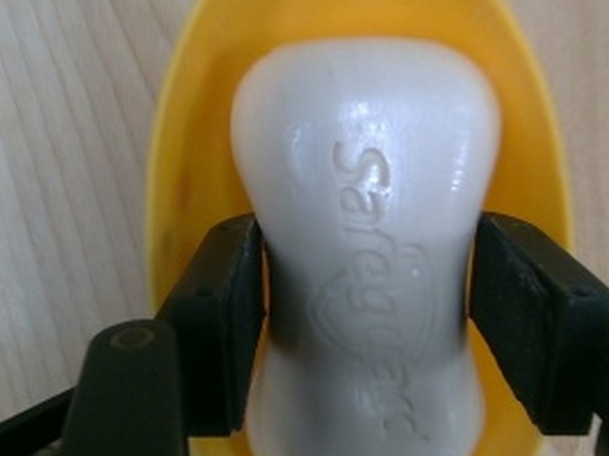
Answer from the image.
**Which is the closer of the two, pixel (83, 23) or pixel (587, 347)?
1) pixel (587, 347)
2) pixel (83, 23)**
1)

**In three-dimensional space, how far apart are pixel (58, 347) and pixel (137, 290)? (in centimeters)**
2.9 cm

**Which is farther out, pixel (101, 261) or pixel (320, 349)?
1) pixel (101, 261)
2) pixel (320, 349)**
1)

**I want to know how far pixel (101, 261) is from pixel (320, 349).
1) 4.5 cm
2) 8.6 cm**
2)

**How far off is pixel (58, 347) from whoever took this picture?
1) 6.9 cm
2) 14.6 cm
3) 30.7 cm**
2)

